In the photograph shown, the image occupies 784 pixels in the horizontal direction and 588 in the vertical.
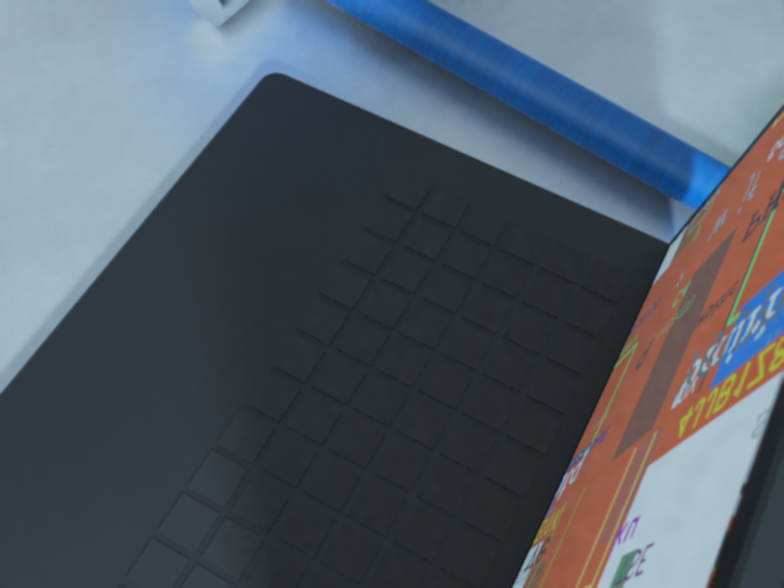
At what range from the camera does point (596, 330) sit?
373 millimetres

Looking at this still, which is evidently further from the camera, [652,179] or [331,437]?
[652,179]

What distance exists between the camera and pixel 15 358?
37.4 centimetres

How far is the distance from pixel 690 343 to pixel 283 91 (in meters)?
0.251

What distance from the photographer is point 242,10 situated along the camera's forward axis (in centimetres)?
47.6

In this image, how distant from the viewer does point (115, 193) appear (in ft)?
1.364

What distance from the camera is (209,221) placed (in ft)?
1.297

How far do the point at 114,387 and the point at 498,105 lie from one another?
0.227 m

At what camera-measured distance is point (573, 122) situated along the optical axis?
42.0 cm

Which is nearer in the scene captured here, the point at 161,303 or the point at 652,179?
the point at 161,303

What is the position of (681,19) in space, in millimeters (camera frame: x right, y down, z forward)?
(154, -146, 482)

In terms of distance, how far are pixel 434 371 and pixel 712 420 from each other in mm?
177

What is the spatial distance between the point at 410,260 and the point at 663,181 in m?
0.122

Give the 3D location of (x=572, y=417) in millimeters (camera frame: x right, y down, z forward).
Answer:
(71, 49, 355)

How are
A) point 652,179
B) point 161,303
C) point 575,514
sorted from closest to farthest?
point 575,514 → point 161,303 → point 652,179

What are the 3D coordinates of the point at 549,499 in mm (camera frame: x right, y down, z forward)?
(59, 77, 339)

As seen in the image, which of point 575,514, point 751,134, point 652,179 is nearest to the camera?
point 575,514

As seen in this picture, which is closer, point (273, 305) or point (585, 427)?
point (585, 427)

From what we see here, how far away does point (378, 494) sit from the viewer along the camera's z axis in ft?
1.105

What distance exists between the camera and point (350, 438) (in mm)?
347

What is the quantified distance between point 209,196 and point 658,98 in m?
0.227

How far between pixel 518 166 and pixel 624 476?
21.8cm

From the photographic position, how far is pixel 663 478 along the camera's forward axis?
0.205 m
